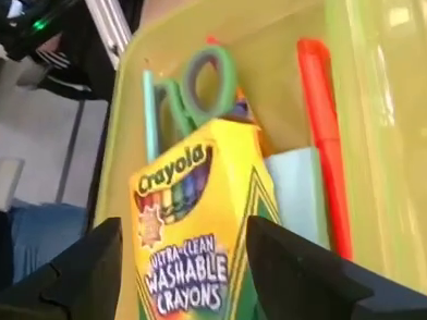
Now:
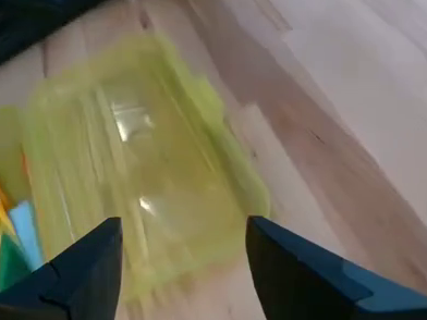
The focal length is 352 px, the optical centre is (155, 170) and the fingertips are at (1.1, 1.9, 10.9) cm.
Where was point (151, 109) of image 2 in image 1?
out of view
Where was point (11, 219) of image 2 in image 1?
[270, 172]
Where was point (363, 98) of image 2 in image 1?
out of view
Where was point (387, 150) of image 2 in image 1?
out of view
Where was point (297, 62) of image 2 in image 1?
out of view
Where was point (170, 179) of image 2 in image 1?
out of view
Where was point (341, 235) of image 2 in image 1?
out of view
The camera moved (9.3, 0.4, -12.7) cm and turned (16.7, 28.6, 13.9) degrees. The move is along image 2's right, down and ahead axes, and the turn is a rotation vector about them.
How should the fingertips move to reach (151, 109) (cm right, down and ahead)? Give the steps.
Same point in image 1: out of view, so can't triangulate
Estimated depth ≈ 30.6 cm
Right of the camera = (x - centre x) × depth / focal length = (151 - 155) × 30.6 / 352 = -0.3 cm
Down from the camera = (y - centre y) × depth / focal length = (109 - 170) × 30.6 / 352 = -5.3 cm
Offset = (right, down, depth) - fingertips = (-0.3, -5.3, 30.6) - (1.1, 1.9, 10.9) = (-1.4, -7.2, 19.7) cm
Is that point where the fingertips would close? no
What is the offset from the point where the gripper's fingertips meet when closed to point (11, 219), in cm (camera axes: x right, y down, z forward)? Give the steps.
Same point in image 1: (270, 172)
Lens distortion: small
Corrected for the turn = (270, 172) rotated by (-16.7, -28.6, -13.9) degrees = (101, 270)
Shift in x = 101 - 11 = 90 px
Pixels from centre = 101 - 155 = -54 px
Depth = (focal length × move right - pixels from centre × move ahead) / shift = (352 × 9.3 - (-54) × (-12.7)) / 90 = (3273.6 - 685.8) / 90 = 2587.8 / 90 = 28.8 cm
Right of the camera ≈ -11.9 cm
Down from the camera ≈ 4.0 cm
Offset = (right, down, depth) - fingertips = (-11.9, 4.0, 28.8) - (1.1, 1.9, 10.9) = (-13.0, 2.1, 17.9) cm
Is that point where the fingertips would close? no
